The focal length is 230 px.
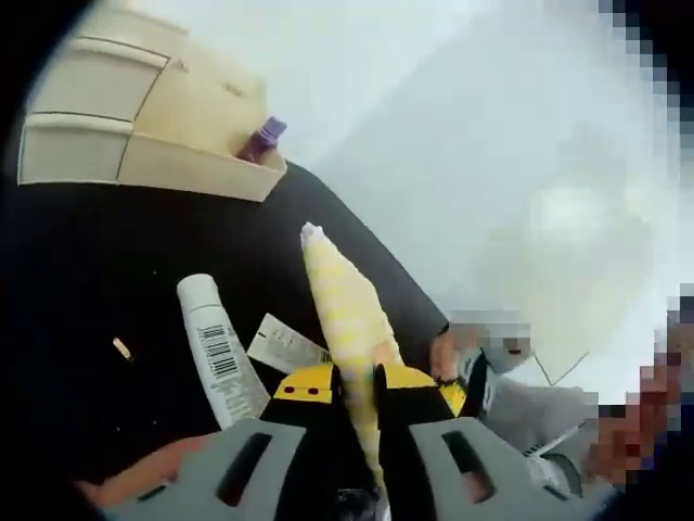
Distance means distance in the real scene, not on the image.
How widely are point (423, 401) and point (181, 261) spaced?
181 millimetres

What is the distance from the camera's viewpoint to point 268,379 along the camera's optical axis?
0.132 metres

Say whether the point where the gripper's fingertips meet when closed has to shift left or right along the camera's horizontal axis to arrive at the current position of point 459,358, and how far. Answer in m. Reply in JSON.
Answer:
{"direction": "right", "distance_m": 0.113}

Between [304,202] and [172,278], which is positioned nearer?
[172,278]

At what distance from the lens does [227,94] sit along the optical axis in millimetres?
235

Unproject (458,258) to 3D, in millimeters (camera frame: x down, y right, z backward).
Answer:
(-6, 284, -569)

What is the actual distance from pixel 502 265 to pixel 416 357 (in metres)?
0.395

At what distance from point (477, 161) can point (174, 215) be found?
65.4cm

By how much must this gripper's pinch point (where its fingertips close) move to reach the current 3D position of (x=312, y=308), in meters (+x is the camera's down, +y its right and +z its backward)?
(-0.002, -0.037, -0.103)

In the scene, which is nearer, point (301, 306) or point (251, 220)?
point (301, 306)

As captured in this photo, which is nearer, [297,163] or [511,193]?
[511,193]

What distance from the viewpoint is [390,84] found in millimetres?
554

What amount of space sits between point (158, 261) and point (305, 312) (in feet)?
0.463

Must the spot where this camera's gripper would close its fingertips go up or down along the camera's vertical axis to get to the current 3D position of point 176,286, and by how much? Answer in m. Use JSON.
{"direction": "up", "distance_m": 0.033}

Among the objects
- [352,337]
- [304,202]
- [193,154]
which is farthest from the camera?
[304,202]

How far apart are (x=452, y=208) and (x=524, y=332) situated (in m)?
0.436

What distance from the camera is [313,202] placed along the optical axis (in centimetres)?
48.3

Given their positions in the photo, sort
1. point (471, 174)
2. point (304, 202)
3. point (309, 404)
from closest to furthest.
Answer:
point (309, 404)
point (304, 202)
point (471, 174)

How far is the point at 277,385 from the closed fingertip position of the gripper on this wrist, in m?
0.059

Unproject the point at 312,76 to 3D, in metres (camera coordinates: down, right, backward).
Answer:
(-0.418, -0.088, -0.393)

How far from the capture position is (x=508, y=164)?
0.477 metres

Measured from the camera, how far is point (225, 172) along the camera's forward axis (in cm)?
21.6

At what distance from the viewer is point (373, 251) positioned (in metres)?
0.543

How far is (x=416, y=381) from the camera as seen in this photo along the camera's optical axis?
0.277 ft

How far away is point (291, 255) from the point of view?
0.268m

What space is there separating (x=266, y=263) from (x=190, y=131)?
0.621 feet

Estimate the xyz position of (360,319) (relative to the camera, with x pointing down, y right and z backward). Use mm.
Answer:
(30, 5, -118)
